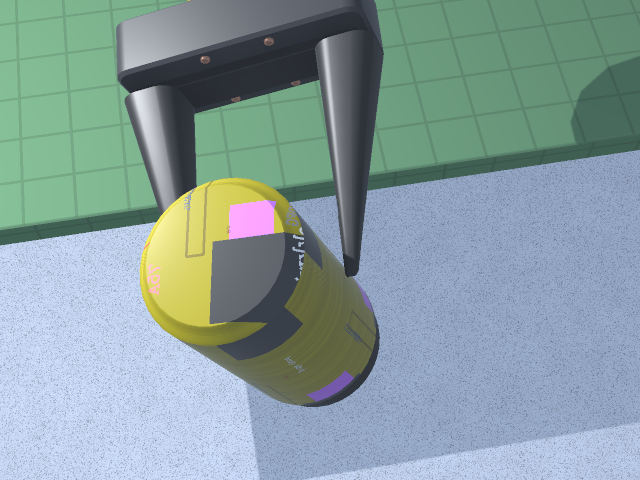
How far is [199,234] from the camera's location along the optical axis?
0.406 metres

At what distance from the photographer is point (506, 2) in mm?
973

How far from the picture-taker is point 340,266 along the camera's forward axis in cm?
45.3

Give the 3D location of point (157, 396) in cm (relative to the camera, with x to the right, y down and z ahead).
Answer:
(-25.0, 24.1, 153.9)

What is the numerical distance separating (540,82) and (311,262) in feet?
1.921

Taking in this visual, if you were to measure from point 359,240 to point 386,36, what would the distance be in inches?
21.09

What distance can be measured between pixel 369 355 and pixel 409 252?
46.29 inches

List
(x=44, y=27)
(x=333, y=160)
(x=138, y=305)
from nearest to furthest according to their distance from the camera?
1. (x=333, y=160)
2. (x=44, y=27)
3. (x=138, y=305)

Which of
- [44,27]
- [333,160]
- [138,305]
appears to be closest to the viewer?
[333,160]

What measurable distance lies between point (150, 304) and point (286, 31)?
160 millimetres

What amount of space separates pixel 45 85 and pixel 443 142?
1.219ft

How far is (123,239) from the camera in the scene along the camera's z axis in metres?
1.669

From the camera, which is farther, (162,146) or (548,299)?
(548,299)

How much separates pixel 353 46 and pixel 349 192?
7.3cm

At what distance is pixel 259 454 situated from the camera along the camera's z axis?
1.495 metres

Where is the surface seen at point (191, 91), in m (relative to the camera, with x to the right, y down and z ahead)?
(-0.066, -0.076, 0.514)

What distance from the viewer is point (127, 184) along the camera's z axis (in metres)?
0.878

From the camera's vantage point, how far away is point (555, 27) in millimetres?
958

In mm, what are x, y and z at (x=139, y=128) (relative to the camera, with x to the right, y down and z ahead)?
(-91, -56, 503)

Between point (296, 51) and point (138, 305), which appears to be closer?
point (296, 51)

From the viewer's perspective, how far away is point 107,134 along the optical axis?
2.964 ft

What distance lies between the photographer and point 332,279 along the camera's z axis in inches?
16.84
